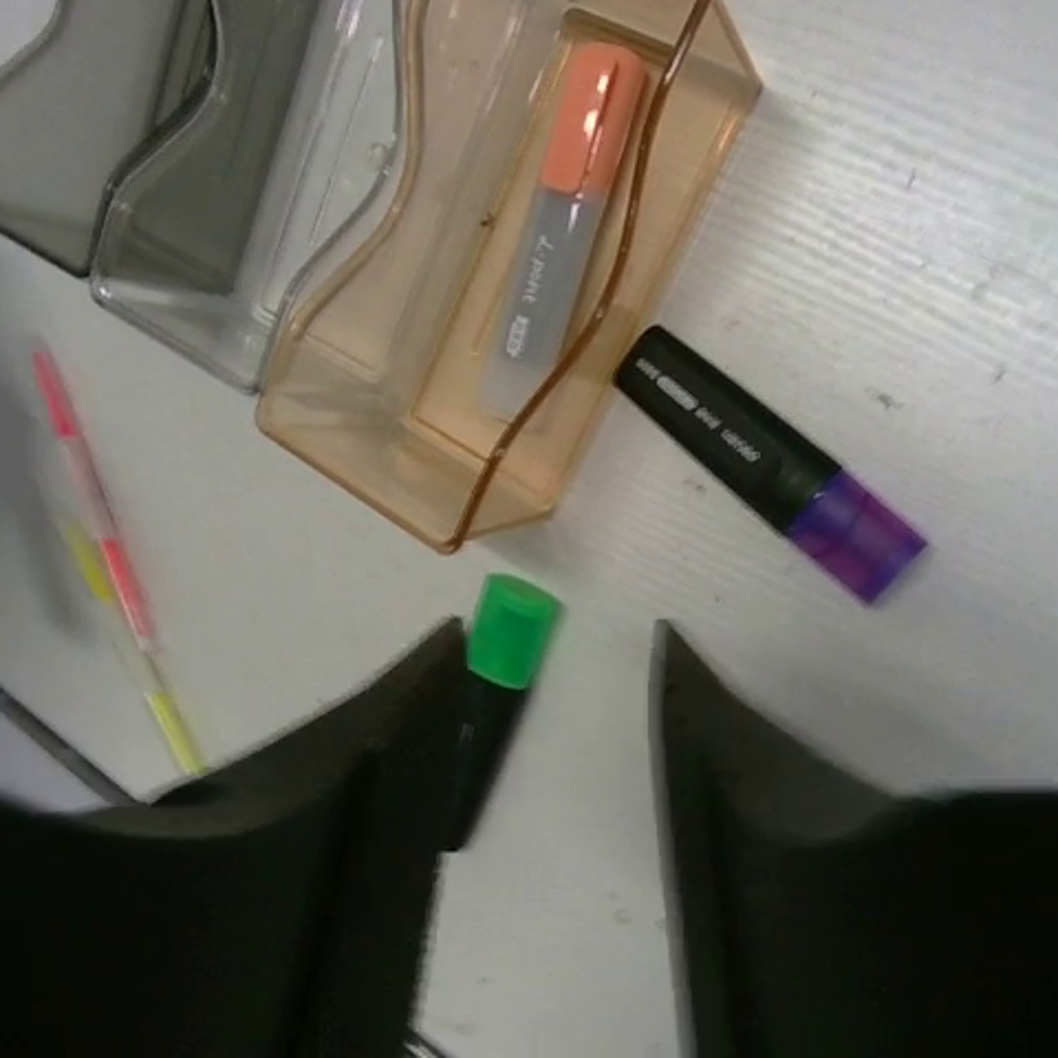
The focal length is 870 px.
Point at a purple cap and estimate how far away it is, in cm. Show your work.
Pixel: (847, 530)
Edges: (814, 503), (898, 574)
Apparent size = √((898 − 814)² + (574 − 503)²) = 110 px
Physical size ≈ 3.0 cm
Distance = focal length × physical size / apparent size = 870 × 3.0 / 110 = 23.7 cm
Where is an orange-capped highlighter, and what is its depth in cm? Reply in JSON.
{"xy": [602, 89], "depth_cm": 25.3}
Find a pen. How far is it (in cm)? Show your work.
Pixel: (49, 375)
Edges: (37, 351), (150, 650)
Apparent size = √((150 − 37)² + (650 − 351)²) = 320 px
Physical size ≈ 14.5 cm
Distance = focal length × physical size / apparent size = 870 × 14.5 / 320 = 39.4 cm
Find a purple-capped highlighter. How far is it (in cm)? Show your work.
Pixel: (730, 430)
Edges: (634, 348), (898, 575)
Apparent size = √((898 − 634)² + (575 − 348)²) = 348 px
Physical size ≈ 10.3 cm
Distance = focal length × physical size / apparent size = 870 × 10.3 / 348 = 25.8 cm
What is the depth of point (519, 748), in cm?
31.0
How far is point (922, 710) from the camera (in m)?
0.25
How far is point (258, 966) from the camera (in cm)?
6.0
